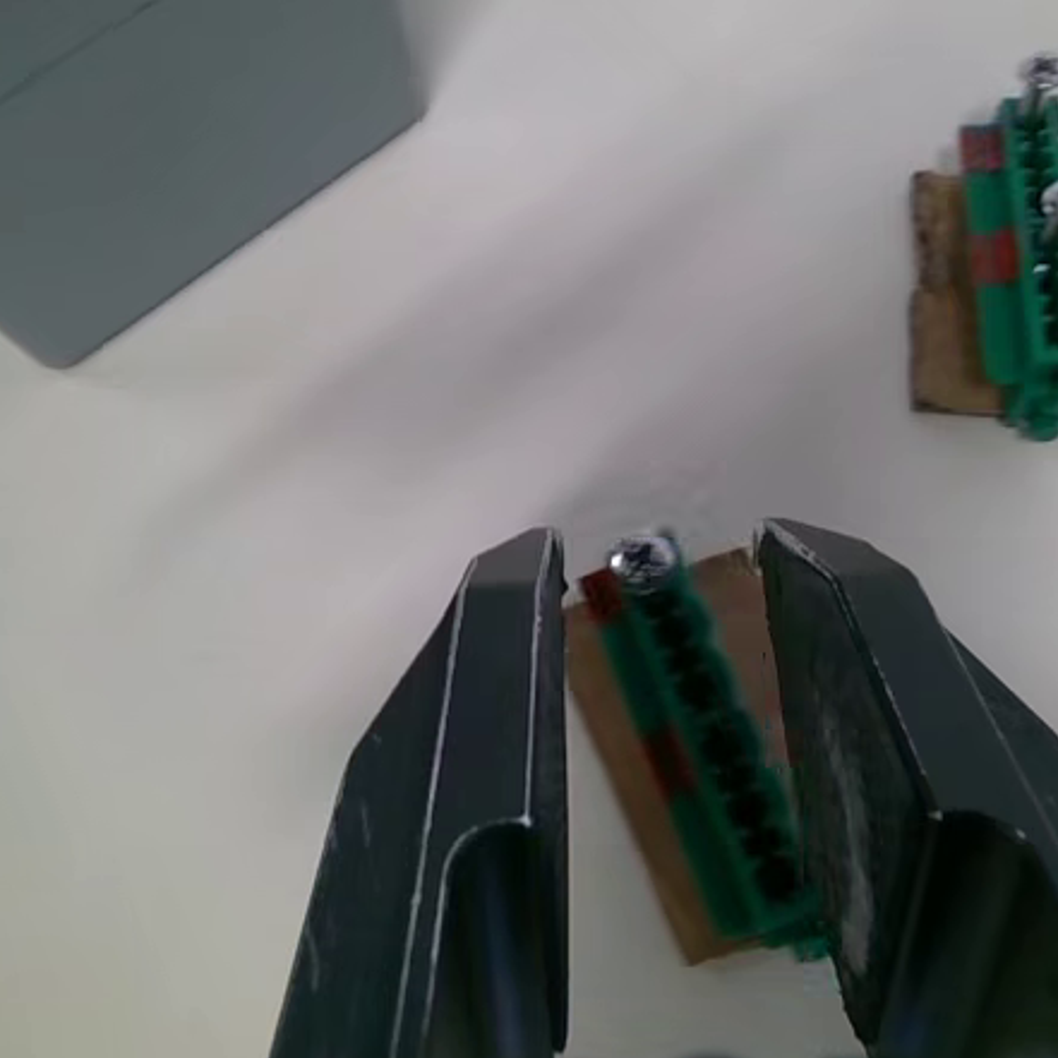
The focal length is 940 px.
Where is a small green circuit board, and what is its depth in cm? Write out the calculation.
Pixel: (699, 728)
Endpoints: (623, 539), (782, 945)
Size in the image = √((782 − 623)² + (945 − 539)²) = 436 px
True size ≈ 4.5 cm
Distance from the camera = focal length × true size ÷ size in the image = 940 × 4.5 ÷ 436 = 9.7 cm
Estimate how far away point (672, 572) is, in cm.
10.6
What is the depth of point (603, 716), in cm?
11.5
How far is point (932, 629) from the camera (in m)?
0.072
